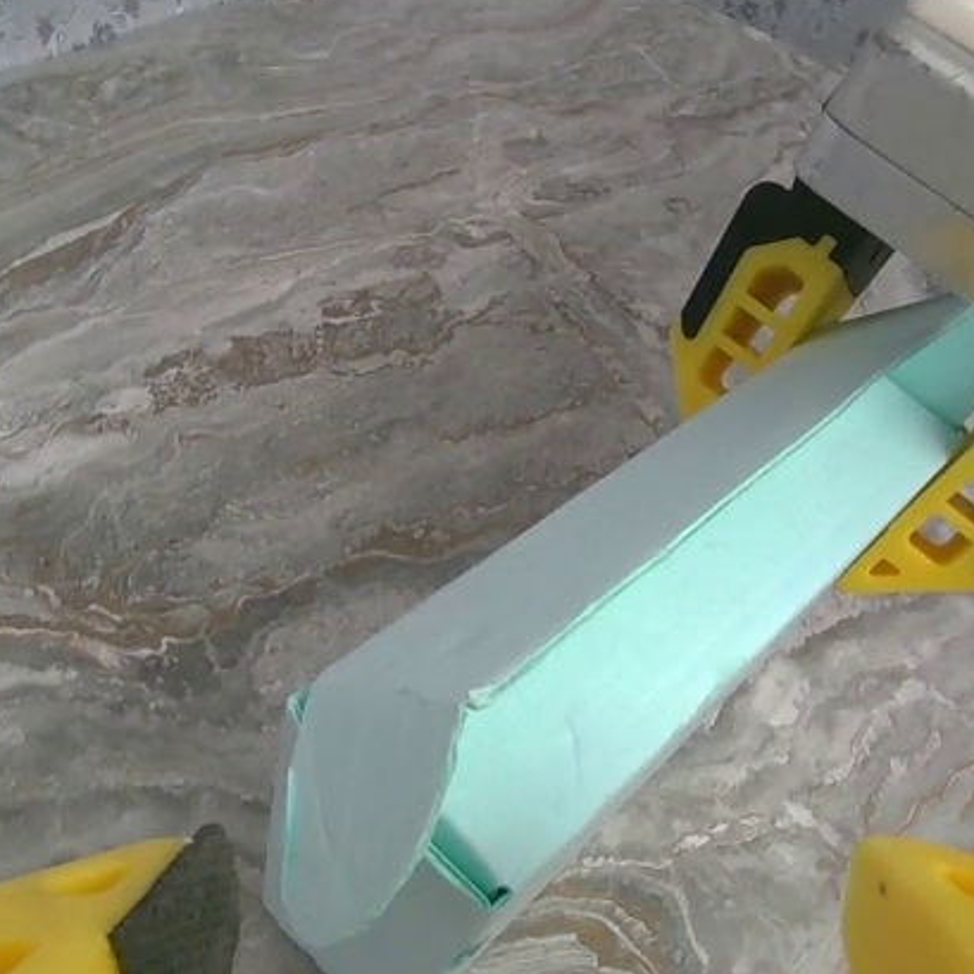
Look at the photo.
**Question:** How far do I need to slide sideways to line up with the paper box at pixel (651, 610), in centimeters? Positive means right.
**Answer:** 1.9

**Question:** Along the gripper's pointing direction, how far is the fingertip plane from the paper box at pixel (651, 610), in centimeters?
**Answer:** 6.1

